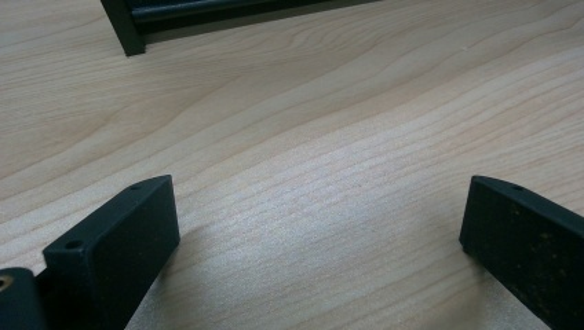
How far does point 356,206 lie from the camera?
5.13 inches

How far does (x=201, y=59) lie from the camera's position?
18.6 centimetres

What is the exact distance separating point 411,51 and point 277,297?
173mm

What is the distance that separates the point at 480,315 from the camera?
0.10 metres

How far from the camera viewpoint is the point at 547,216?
0.218 feet

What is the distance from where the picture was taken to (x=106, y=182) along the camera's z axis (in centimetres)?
12.8

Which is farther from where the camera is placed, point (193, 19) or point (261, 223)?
point (193, 19)

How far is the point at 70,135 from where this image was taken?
14.2cm

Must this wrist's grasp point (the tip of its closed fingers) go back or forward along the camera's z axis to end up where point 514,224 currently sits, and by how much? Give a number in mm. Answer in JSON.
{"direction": "back", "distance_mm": 38}

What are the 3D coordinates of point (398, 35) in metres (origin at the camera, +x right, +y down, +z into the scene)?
(0.076, -0.091, 0.209)

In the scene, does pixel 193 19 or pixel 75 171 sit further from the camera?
pixel 193 19

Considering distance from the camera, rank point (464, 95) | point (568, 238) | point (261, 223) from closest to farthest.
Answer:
point (568, 238)
point (261, 223)
point (464, 95)

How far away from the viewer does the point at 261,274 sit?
113 millimetres

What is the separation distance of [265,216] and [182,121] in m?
0.07

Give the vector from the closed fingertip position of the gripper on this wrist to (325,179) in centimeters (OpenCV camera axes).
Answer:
(0.6, 0.0, 2.6)

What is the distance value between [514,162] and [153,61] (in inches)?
8.10

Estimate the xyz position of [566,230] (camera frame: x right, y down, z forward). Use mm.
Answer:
(58, 14, 63)

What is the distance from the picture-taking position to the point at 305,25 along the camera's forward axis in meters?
0.22

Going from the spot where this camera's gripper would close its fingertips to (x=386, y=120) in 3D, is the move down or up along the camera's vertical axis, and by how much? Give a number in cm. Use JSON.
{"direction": "up", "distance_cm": 3.0}

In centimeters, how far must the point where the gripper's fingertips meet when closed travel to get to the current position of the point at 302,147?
3.6

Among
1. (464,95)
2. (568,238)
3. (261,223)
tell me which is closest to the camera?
(568,238)

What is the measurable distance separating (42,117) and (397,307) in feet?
0.61

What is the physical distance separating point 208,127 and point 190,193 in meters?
0.04

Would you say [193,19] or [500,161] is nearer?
[500,161]

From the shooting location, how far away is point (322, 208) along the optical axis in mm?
129

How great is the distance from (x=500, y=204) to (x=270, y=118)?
107 millimetres

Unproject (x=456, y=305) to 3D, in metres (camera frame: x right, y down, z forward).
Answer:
(0.061, 0.052, 0.108)
